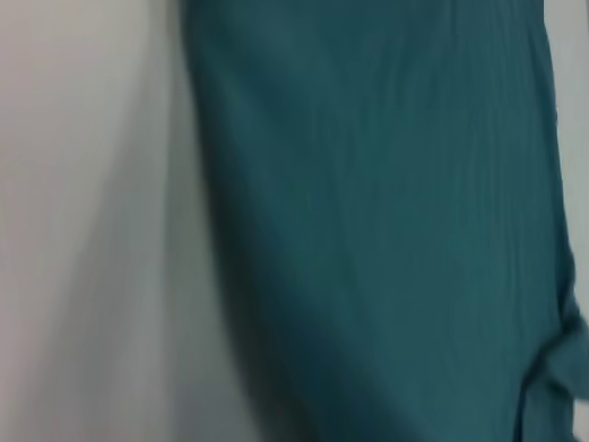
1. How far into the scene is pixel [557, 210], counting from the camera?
24.2 in or so.
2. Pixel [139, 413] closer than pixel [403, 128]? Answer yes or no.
Yes
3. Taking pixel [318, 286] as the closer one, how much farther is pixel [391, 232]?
2.9 in.
